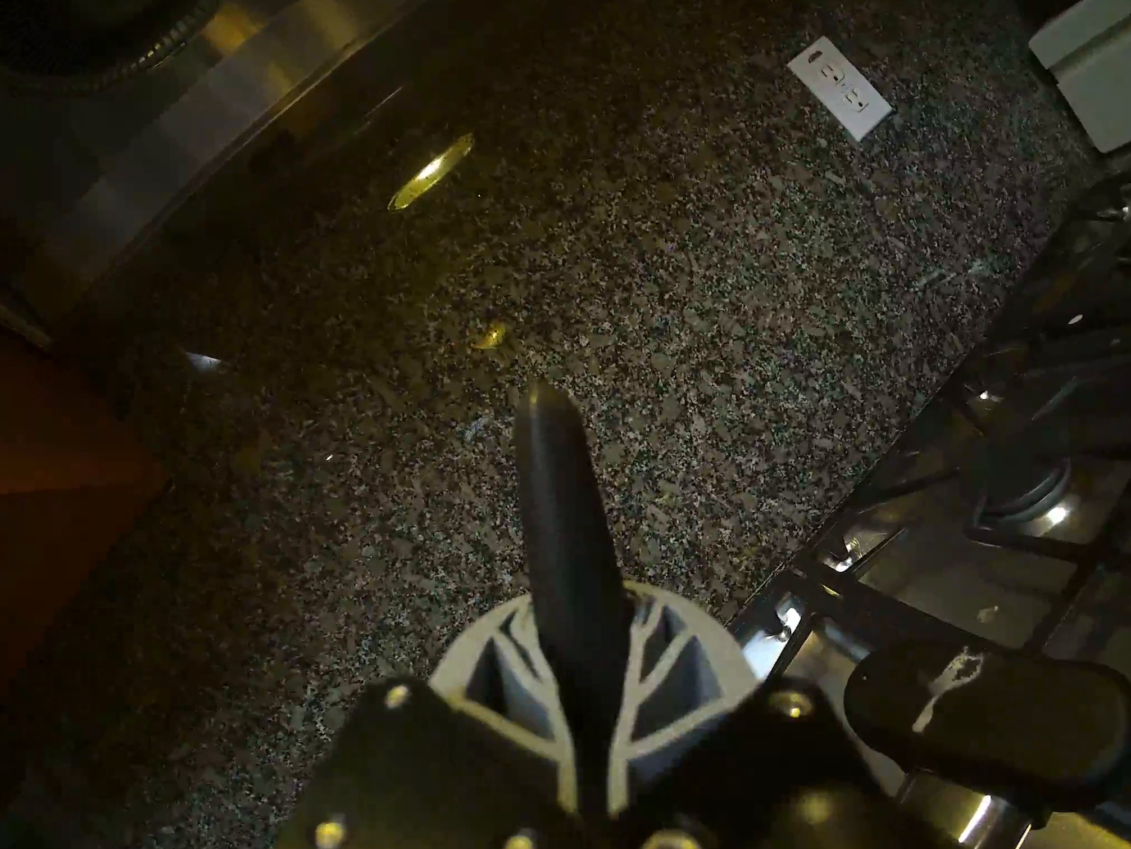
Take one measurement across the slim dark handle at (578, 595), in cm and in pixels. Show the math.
True size ≈ 1.8 cm
Edges: (533, 605), (623, 587)
Apparent size = √((623 - 533)² + (605 - 587)²) = 92 px
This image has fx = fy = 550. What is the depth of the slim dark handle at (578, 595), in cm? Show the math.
Depth = focal length × true size / apparent size = 550 × 1.8 / 92 = 10.8 cm
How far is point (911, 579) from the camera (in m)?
0.349
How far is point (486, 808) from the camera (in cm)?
5.9
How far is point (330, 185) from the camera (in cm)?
47.1
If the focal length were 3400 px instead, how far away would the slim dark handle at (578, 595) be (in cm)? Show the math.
Depth = focal length × true size / apparent size = 3400 × 1.8 / 92 = 66.5 cm
